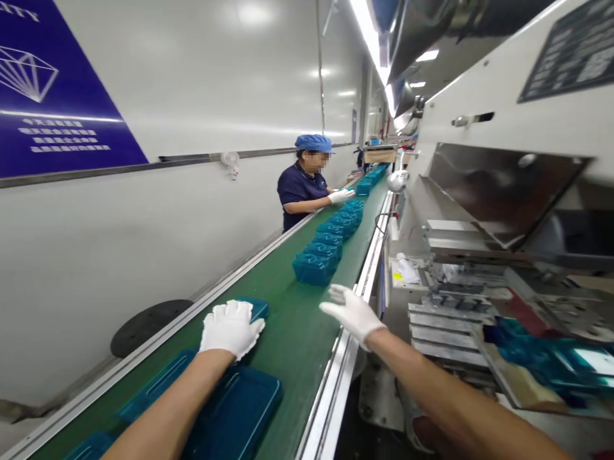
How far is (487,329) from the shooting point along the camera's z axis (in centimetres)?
30.1

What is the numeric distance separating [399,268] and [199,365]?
507mm

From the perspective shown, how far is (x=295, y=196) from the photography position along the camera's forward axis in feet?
3.902

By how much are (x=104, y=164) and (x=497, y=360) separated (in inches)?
62.10

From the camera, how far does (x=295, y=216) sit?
1.397 meters

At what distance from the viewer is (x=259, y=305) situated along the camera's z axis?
0.496 m

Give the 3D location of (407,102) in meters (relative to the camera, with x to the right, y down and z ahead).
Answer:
(0.912, -1.524, 1.731)

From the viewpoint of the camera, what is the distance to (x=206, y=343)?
1.200ft

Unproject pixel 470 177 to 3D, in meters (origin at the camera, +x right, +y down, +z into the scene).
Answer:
(0.286, -0.121, 0.325)

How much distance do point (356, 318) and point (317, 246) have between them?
0.319 meters

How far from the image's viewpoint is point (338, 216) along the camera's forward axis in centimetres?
85.5

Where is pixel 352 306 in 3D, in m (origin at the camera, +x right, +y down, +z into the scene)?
(0.085, 0.187, 0.357)

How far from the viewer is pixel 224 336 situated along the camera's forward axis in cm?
38.4

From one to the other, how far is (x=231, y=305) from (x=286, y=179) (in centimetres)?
95.0

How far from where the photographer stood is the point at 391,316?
564 mm

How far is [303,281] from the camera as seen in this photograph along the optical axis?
1.981 ft
